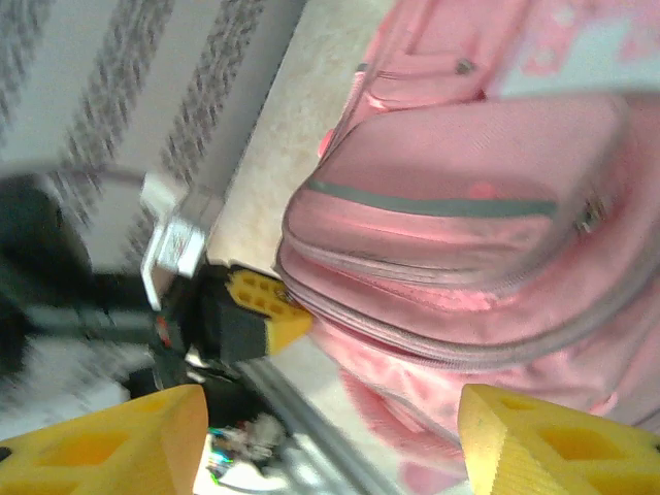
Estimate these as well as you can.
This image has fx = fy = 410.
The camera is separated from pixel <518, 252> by 0.199 m.
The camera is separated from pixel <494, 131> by 0.253 m.
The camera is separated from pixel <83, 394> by 0.426 m.
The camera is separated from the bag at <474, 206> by 0.225 m.
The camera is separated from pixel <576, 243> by 0.198 m.
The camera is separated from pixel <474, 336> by 0.203 m.
